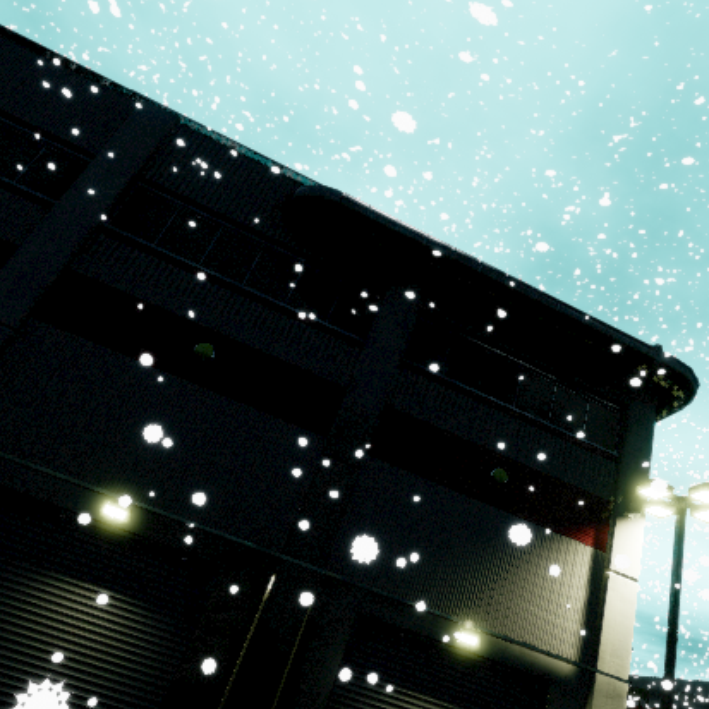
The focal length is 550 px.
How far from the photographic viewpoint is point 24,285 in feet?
43.7

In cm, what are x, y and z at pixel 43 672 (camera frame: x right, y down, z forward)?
(-575, 600, 1035)

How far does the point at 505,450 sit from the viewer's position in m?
14.3

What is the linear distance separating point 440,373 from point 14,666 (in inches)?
441

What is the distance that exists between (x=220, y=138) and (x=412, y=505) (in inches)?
449

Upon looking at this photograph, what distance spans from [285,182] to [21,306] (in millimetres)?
7483

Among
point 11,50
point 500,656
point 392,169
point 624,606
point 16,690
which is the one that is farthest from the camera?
point 11,50

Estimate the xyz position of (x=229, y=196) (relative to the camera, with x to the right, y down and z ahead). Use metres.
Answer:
(-3.25, -4.12, 16.03)

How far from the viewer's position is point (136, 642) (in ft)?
35.6

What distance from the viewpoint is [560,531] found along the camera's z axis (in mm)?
13529

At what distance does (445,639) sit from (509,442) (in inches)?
229

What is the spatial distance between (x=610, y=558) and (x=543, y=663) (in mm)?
3318

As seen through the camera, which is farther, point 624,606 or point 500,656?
point 624,606

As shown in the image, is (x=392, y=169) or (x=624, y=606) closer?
(x=392, y=169)

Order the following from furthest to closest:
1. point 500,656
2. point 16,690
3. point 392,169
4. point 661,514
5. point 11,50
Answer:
1. point 11,50
2. point 661,514
3. point 500,656
4. point 16,690
5. point 392,169

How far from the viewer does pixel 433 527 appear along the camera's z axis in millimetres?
12855

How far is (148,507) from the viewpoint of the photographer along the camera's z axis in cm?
1155

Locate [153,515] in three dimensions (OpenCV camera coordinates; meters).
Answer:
(-4.14, 3.46, 11.73)

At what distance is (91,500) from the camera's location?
11.6m

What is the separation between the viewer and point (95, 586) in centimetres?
1120

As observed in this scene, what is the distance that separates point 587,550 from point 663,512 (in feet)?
9.57

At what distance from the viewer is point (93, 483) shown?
11816 millimetres

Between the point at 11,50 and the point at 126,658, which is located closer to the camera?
the point at 126,658
